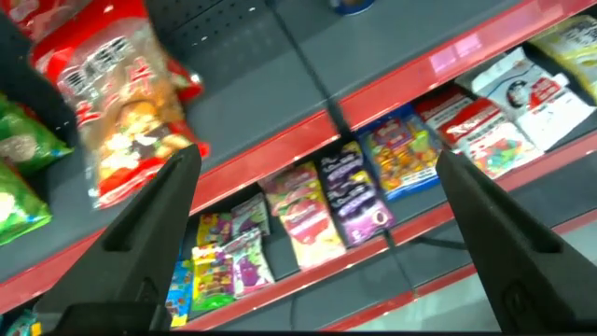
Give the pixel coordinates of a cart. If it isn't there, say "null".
null

